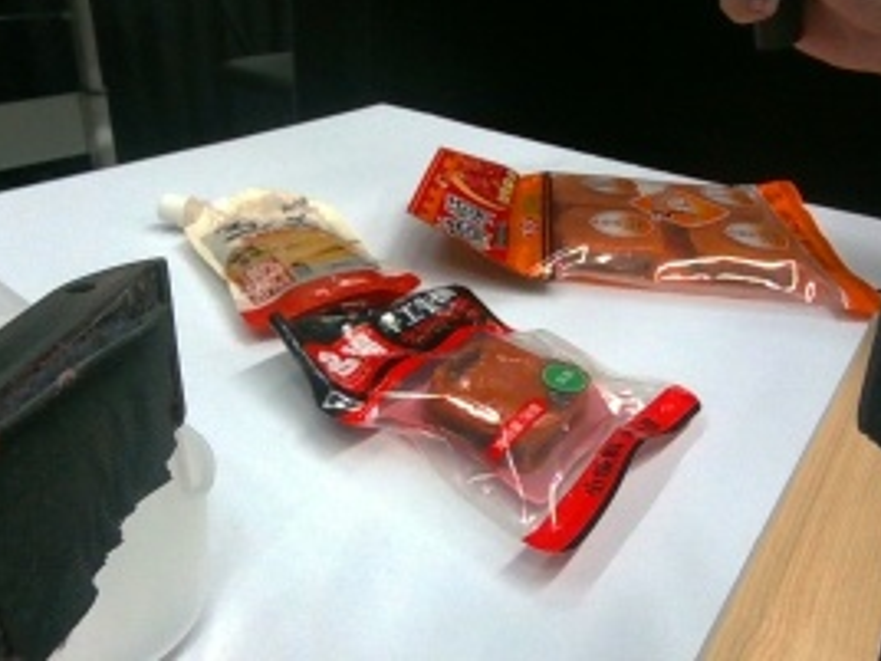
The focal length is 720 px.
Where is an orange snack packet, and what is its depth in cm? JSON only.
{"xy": [655, 235], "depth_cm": 42.0}
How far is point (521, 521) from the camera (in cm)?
23.7
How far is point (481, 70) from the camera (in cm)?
142.2
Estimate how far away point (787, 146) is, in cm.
106.7
